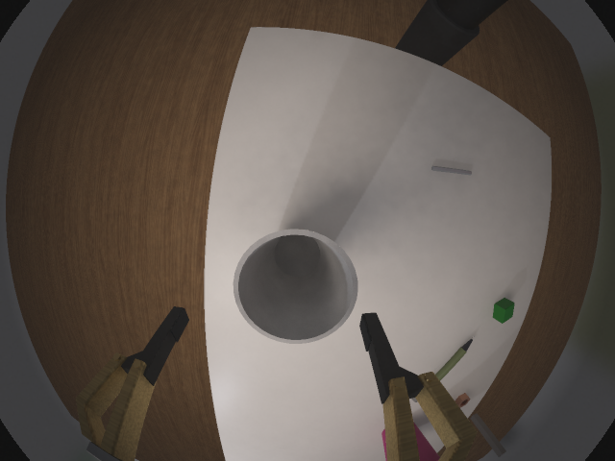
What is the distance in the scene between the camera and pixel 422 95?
7.68 inches

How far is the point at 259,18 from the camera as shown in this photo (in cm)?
97.7

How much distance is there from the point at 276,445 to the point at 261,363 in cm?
21.1

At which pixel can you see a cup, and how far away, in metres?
[295, 286], 0.191 metres

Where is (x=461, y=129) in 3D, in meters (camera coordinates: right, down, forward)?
(0.181, -0.119, 0.201)

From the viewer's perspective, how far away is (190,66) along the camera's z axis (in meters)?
1.008

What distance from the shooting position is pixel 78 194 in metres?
1.069

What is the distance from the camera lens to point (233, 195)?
0.667ft

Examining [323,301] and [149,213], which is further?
[149,213]

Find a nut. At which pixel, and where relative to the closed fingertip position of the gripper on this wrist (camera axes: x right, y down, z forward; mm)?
(462, 400), offset (292, 243, 124)

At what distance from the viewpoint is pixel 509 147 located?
20.5cm

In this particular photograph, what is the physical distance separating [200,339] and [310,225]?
1.431 metres

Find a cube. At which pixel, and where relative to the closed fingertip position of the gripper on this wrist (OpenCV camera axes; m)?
[504,310], offset (0.291, 0.058, 0.090)

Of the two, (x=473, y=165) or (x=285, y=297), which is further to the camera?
(x=473, y=165)

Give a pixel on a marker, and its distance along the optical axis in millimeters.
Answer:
(452, 362), 230 millimeters

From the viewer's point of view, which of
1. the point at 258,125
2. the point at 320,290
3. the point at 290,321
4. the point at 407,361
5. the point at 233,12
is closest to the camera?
the point at 290,321

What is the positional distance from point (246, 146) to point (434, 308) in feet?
0.898

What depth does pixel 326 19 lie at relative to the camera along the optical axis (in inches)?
39.12

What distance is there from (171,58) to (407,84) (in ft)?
5.341

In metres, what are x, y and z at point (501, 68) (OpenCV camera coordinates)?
(1.669, -1.396, 1.041)

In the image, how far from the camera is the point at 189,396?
1303 millimetres
